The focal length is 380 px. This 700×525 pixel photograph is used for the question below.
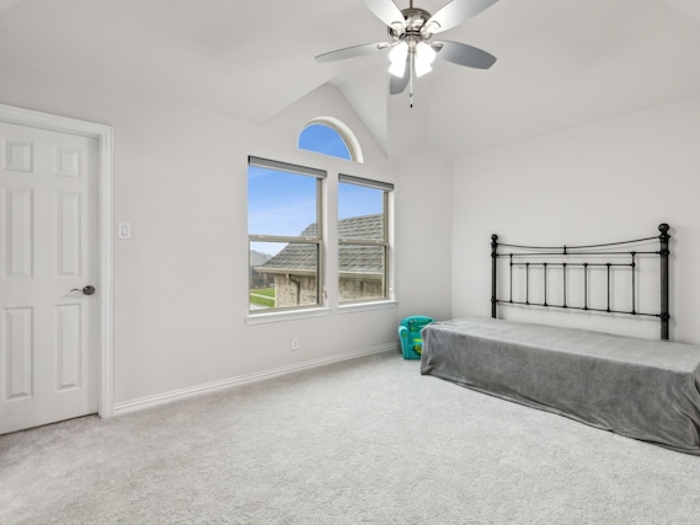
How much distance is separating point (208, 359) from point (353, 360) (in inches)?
58.9

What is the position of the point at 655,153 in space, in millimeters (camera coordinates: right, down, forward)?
(2594, -929, 3139)

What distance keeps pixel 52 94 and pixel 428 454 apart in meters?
3.23

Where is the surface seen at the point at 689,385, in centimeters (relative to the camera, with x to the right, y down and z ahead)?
(199, 72, 216)

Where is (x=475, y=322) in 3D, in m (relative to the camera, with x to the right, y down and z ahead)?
(1.27, 0.61, 3.79)

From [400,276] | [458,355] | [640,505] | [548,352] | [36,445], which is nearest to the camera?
[640,505]

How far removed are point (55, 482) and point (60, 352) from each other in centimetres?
98

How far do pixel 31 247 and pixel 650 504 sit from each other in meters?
3.71

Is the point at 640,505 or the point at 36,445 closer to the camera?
the point at 640,505

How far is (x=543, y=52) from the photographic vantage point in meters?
3.08

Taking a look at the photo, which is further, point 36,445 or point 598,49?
point 598,49

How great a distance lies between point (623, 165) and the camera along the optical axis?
3.32m

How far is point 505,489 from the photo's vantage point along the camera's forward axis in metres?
1.80

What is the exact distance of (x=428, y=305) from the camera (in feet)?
15.1

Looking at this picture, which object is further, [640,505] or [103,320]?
[103,320]

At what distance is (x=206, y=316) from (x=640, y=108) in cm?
409

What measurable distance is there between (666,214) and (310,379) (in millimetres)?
3346

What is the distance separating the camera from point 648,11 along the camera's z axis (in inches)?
101

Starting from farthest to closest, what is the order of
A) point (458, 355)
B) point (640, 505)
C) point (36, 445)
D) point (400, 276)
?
1. point (400, 276)
2. point (458, 355)
3. point (36, 445)
4. point (640, 505)

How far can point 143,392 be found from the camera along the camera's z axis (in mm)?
2818

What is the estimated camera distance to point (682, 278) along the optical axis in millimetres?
3003

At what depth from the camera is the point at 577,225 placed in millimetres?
3636

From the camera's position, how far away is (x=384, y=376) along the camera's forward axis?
11.4ft
